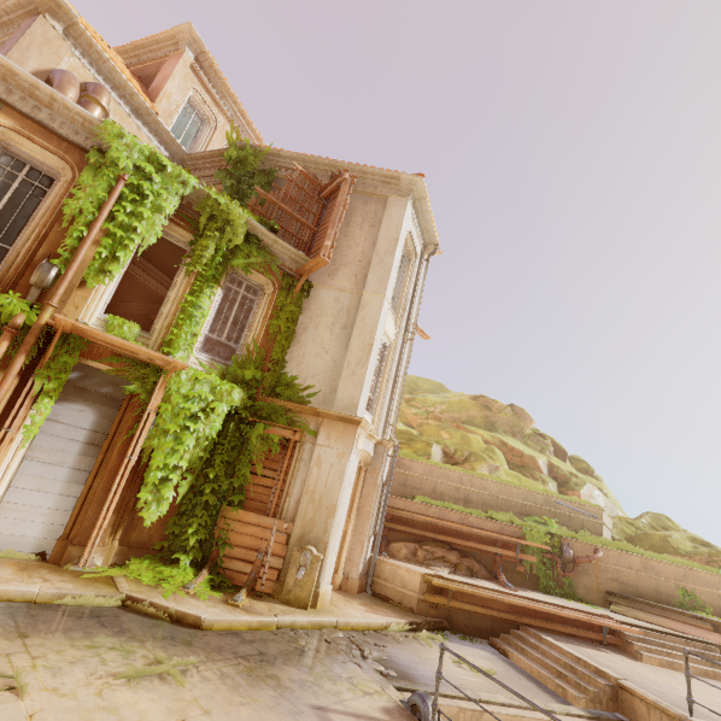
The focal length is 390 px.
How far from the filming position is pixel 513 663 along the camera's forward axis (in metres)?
8.97

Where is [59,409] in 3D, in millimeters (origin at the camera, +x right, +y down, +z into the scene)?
(-6358, 1032, 8284)

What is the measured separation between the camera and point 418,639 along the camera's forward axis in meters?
9.11

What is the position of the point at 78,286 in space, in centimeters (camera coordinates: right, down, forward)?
(-618, -163, 861)

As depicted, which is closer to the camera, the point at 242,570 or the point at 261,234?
the point at 242,570

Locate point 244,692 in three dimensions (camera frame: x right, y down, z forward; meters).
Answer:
(-1.53, 4.38, 5.09)

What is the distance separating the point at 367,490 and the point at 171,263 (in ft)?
32.4

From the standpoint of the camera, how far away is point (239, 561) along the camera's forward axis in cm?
922

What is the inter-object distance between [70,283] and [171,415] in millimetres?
3461

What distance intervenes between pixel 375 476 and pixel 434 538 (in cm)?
371

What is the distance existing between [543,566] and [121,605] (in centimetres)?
1269

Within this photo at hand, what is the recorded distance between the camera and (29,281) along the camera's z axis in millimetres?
7676

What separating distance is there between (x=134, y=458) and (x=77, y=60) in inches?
456

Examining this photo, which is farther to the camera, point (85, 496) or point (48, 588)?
point (85, 496)

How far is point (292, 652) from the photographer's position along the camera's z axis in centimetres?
666

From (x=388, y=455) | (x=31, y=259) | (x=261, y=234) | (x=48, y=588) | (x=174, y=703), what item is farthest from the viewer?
(x=388, y=455)

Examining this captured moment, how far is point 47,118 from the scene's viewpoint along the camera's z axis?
8.52m

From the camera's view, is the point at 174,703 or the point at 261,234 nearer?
the point at 174,703

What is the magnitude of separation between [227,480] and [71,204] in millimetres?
7041

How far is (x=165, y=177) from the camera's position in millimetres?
9441

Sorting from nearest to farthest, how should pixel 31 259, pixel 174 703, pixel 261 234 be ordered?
pixel 174 703 < pixel 31 259 < pixel 261 234

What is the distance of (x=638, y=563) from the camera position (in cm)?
1347

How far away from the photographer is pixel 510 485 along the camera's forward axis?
51.7 feet
